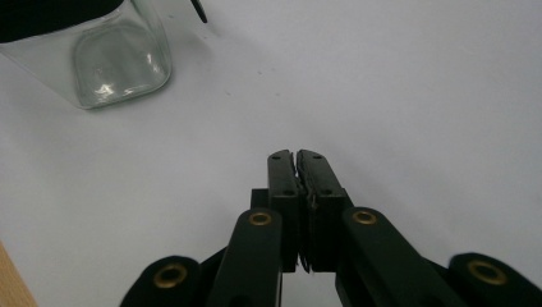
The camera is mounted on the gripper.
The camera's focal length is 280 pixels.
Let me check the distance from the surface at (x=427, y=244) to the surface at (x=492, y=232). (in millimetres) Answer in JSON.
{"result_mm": 39}
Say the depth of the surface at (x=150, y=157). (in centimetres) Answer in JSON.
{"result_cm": 17.7}
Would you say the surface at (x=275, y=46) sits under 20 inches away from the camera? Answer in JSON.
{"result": true}
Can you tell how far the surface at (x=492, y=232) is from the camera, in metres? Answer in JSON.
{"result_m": 0.157}
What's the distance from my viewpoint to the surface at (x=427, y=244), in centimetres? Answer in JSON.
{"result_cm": 15.5}
